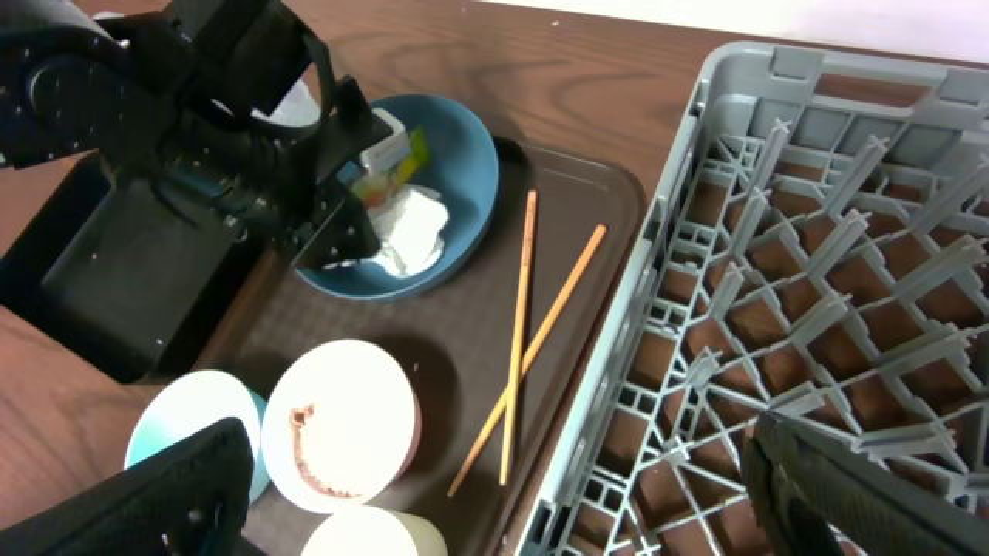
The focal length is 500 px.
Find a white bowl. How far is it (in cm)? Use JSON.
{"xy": [348, 377], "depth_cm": 40.2}
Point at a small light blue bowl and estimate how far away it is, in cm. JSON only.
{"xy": [458, 172], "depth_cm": 46.6}
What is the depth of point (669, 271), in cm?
38.2
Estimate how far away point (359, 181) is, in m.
0.390
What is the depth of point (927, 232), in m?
0.335
